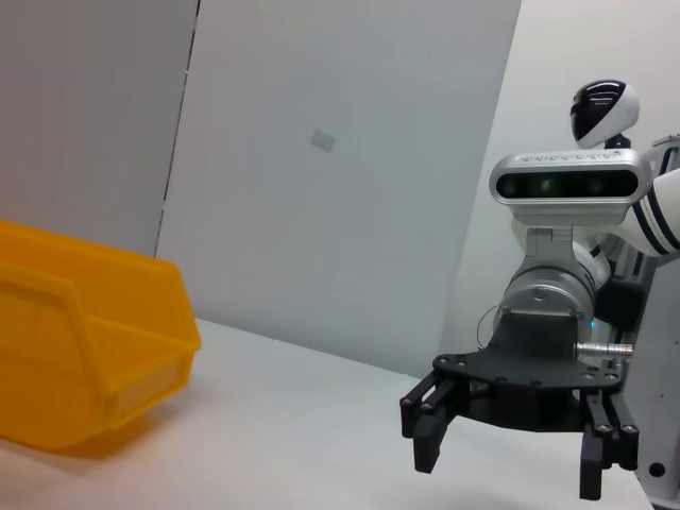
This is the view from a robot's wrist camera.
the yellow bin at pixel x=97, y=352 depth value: 40.2cm.
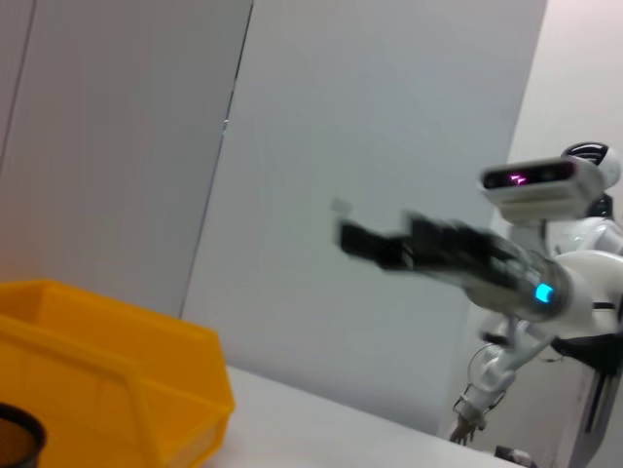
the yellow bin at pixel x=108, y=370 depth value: 40.9cm.
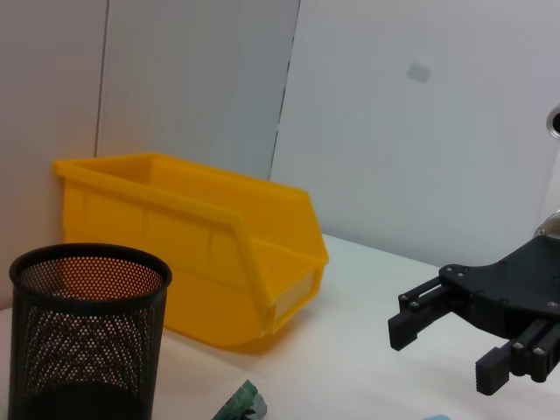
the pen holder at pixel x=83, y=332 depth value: 26.1cm.
